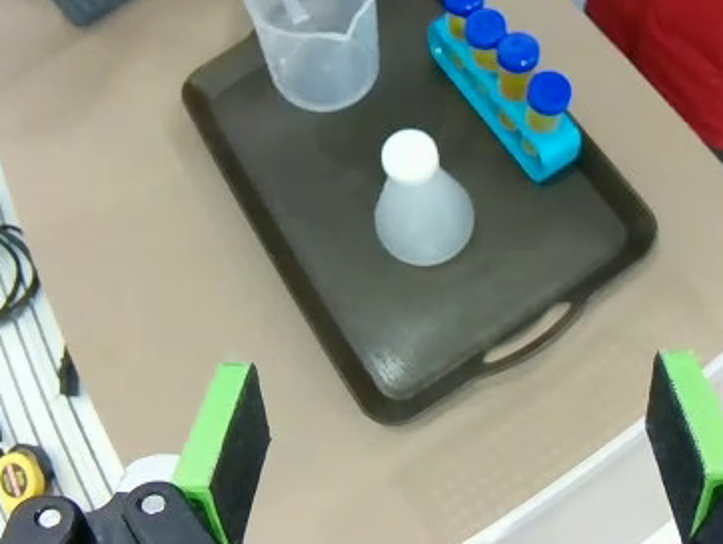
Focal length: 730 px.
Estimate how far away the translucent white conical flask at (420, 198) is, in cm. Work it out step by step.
Real span ~ 7.2 cm
Edges: (380, 198), (470, 198)
Span in the image = 470 - 380 = 90 px
Depth = focal length * real span / span in the image = 730 * 7.2 / 90 = 58.4 cm
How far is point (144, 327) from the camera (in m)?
0.605
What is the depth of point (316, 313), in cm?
58.1
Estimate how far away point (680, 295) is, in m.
0.587
